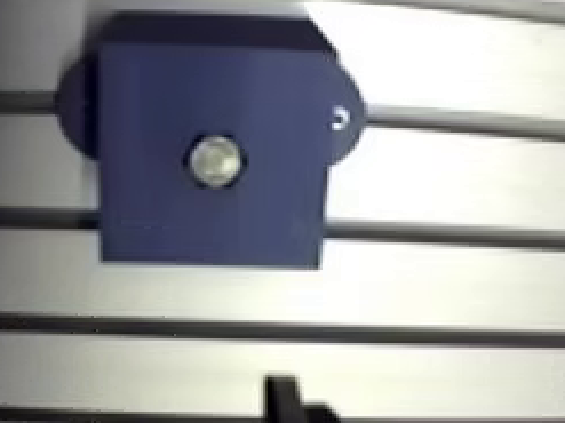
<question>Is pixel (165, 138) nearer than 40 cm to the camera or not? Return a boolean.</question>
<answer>True</answer>
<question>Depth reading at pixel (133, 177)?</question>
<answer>27.8 cm</answer>
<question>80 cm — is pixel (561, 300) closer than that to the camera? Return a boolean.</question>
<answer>True</answer>
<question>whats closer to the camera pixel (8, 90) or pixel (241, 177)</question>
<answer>Pixel (241, 177)</answer>
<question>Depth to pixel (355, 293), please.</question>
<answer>38.0 cm</answer>
